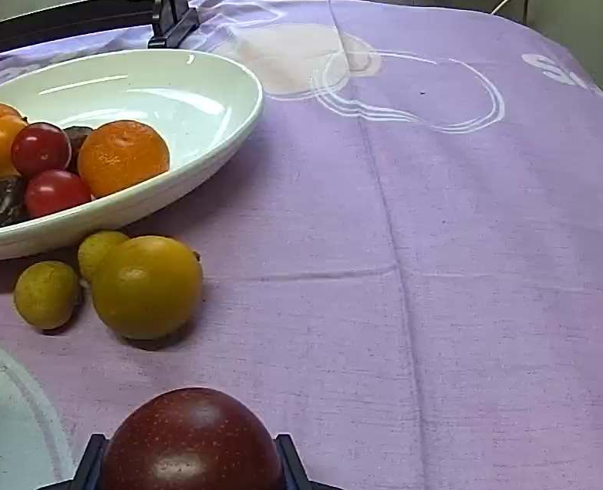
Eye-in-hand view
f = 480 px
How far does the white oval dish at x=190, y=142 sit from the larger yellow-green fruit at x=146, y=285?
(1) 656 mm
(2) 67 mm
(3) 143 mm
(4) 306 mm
(3) 143 mm

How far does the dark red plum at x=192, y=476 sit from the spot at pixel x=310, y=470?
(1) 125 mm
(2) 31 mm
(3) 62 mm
(3) 62 mm

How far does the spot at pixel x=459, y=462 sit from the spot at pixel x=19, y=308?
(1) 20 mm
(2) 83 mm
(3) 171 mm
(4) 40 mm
(3) 171 mm

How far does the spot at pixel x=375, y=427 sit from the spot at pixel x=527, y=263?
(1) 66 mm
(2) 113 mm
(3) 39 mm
(2) 113 mm

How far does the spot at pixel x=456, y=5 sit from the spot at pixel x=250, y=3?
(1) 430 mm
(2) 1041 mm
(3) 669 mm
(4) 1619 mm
(3) 669 mm

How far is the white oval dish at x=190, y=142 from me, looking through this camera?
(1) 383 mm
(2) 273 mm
(2) 273 mm

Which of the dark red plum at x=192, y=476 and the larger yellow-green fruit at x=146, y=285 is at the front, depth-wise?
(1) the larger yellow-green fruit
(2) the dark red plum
(2) the dark red plum

